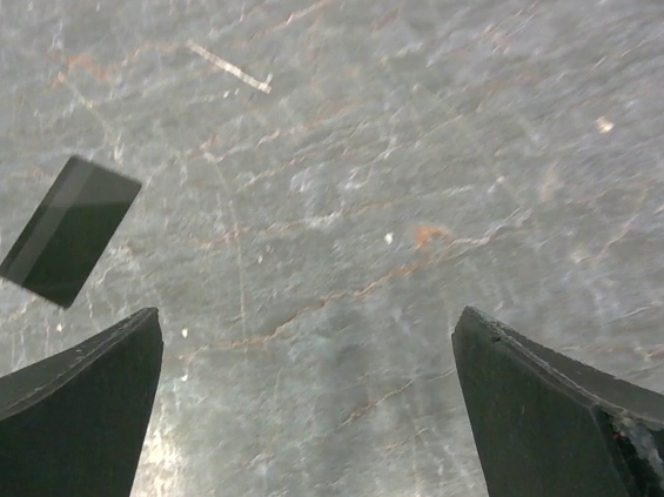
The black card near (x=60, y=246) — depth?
Roughly 29.7 cm.
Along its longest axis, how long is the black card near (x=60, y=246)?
Roughly 8.4 cm.
